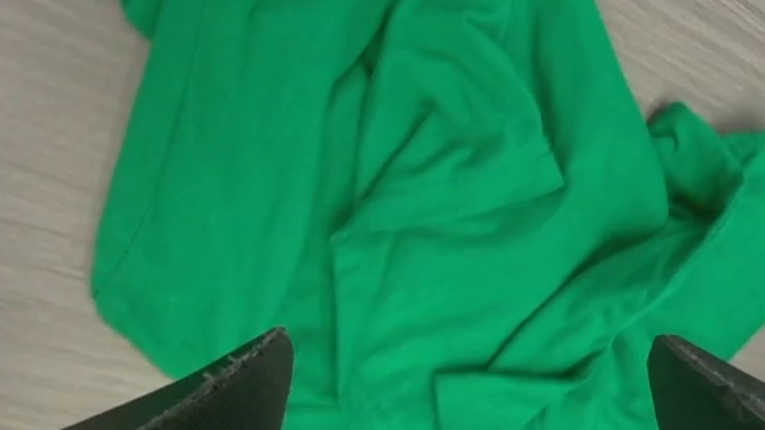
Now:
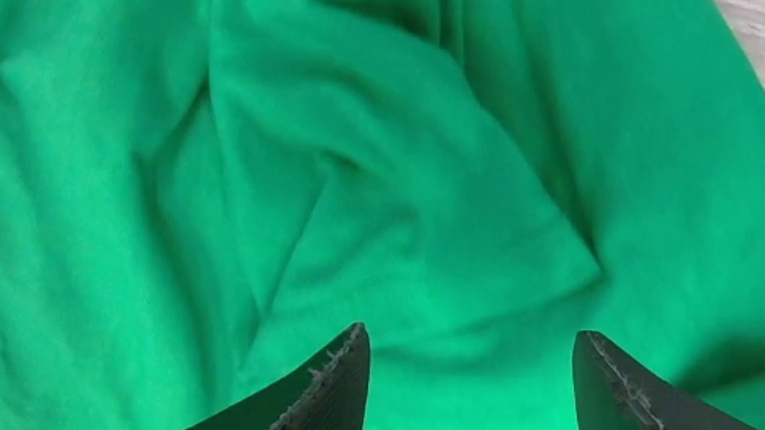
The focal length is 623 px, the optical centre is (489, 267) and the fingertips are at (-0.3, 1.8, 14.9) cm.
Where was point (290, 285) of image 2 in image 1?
[392, 176]
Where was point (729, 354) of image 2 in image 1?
[617, 235]
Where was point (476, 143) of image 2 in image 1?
[519, 107]
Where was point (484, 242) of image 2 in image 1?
[507, 162]
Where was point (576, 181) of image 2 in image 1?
[556, 135]
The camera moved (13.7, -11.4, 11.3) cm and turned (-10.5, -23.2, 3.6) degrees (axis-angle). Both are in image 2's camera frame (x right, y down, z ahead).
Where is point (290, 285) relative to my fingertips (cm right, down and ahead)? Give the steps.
Match in image 1: (392, 176)
Lens distortion: small
With the camera's turn undone = (392, 176) rotated by (10.5, 23.2, -3.6) degrees = (641, 49)
Parallax in x = 641 - 290 = 351 px
Pixels from centre = 641 - 489 = 152 px
Depth = (focal length * move right - pixels from centre * move ahead) / parallax = (623 * 13.7 - 152 * 11.3) / 351 = (8535.1 - 1717.6) / 351 = 6817.5 / 351 = 19.4 cm
Right of the camera = (x - centre x) * depth / focal length = (290 - 489) * 19.4 / 623 = -6.2 cm
Down from the camera = (y - centre y) * depth / focal length = (285 - 267) * 19.4 / 623 = 0.6 cm
From the fingertips = (right, down, depth) - fingertips = (-6.2, 0.6, 19.4) - (-0.3, 1.8, 14.9) = (-5.9, -1.2, 4.5) cm
Between the fingers? no
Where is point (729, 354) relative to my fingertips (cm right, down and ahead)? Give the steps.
Match in image 1: (617, 235)
Lens distortion: small
With the camera's turn undone = (617, 235) rotated by (10.5, 23.2, -3.6) degrees = (925, 79)
Parallax in y = 79 - 354 = -275 px
Pixels from centre = 79 - 267 = -188 px
Depth = (focal length * move down - pixels from centre * move ahead) / parallax = (623 * (-11.4) - (-188) * 11.3) / (-275) = (-7102.2 - (-2124.4)) / (-275) = -4977.8 / (-275) = 18.1 cm
Right of the camera = (x - centre x) * depth / focal length = (729 - 489) * 18.1 / 623 = 7.0 cm
Down from the camera = (y - centre y) * depth / focal length = (354 - 267) * 18.1 / 623 = 2.5 cm
From the fingertips = (right, down, depth) - fingertips = (7.0, 2.5, 18.1) - (-0.3, 1.8, 14.9) = (7.3, 0.7, 3.2) cm
Between the fingers? no
